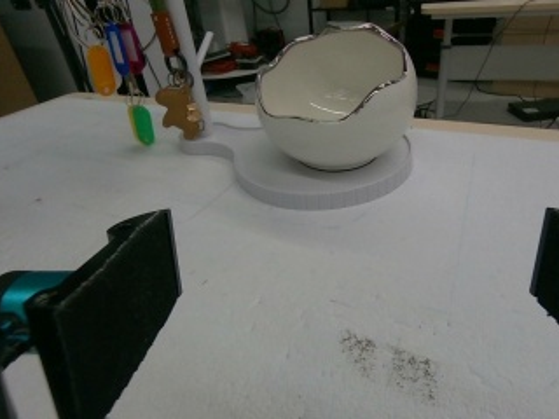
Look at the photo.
1. Where in the image do you see a bowl, and how far from the camera (in cm)?
(338, 96), 35.9 cm
2. Point to any tags, then give the depth in cm.
(140, 124), 43.5 cm
3. Which one is deeper in the image, pixel (14, 381) or pixel (210, 175)?
pixel (210, 175)
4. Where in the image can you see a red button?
not found
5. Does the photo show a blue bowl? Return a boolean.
false
